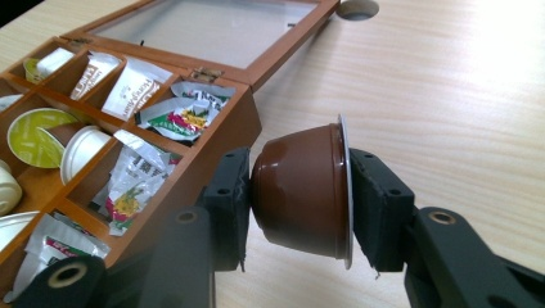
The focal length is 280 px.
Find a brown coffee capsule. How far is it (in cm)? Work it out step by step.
Pixel: (302, 193)
Endpoints: (252, 194), (347, 193)
Size in the image = √((347 − 252)² + (194 − 193)²) = 95 px
True size ≈ 3.1 cm
Distance = focal length × true size / size in the image = 280 × 3.1 / 95 = 9.1 cm
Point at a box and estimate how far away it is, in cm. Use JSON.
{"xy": [212, 154], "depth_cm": 19.1}
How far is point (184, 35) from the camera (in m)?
0.350
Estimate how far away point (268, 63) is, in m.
0.227
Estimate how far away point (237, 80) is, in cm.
21.3
